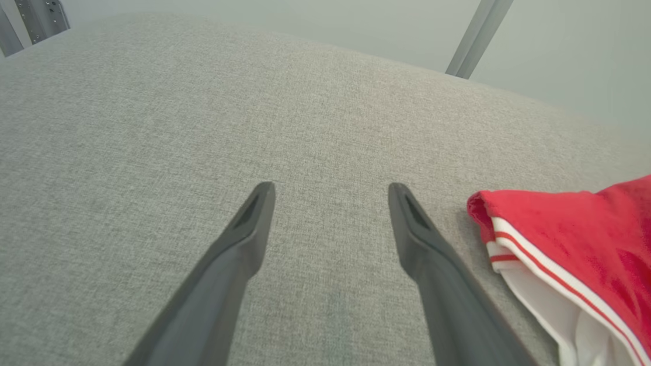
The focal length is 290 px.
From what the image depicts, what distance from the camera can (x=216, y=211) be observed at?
0.16 metres

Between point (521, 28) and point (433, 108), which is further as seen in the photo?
point (521, 28)

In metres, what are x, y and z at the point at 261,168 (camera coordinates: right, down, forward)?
(-0.040, -0.009, 0.181)

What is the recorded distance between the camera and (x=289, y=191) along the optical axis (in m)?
0.17

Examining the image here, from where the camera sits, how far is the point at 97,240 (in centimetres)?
13.4

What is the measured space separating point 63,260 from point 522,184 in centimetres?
29.3

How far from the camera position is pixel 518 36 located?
2.111ft

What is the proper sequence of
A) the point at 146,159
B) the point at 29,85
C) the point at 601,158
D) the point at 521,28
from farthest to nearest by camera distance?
1. the point at 521,28
2. the point at 601,158
3. the point at 29,85
4. the point at 146,159

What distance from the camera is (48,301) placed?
11.4 cm

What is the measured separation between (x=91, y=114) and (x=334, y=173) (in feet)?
0.56

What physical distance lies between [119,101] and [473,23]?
2.345 feet

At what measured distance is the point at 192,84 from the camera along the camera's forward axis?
0.759ft

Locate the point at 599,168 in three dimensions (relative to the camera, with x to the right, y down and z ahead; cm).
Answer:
(26.3, -1.4, 26.4)

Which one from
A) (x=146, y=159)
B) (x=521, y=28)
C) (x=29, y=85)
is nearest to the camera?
(x=146, y=159)

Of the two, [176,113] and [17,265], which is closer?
[17,265]

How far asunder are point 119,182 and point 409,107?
23.9 cm

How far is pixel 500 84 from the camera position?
0.74 metres

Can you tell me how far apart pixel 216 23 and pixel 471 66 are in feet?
2.07

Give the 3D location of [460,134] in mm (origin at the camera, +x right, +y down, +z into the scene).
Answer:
(121, -43, 254)

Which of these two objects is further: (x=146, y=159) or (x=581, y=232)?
(x=146, y=159)

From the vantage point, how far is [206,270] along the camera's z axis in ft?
0.23

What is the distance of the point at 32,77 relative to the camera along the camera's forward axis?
206 millimetres

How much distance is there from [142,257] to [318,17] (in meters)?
0.64
